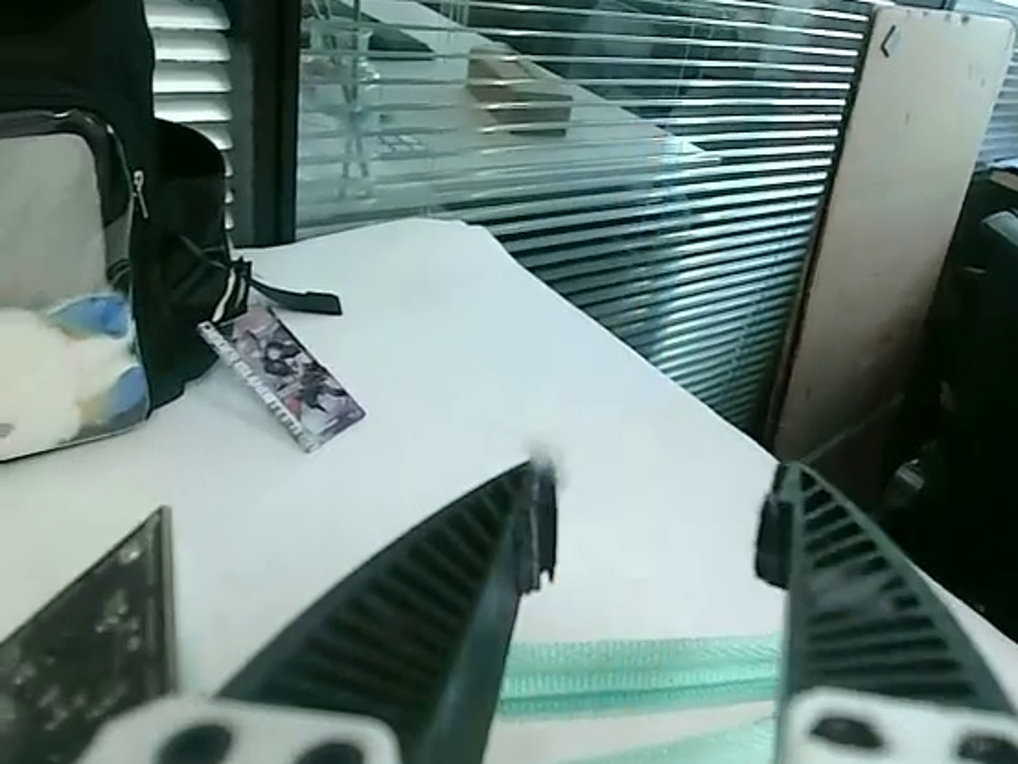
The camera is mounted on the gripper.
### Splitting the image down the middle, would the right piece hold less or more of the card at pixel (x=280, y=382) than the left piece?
less

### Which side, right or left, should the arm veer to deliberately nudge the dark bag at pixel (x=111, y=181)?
left

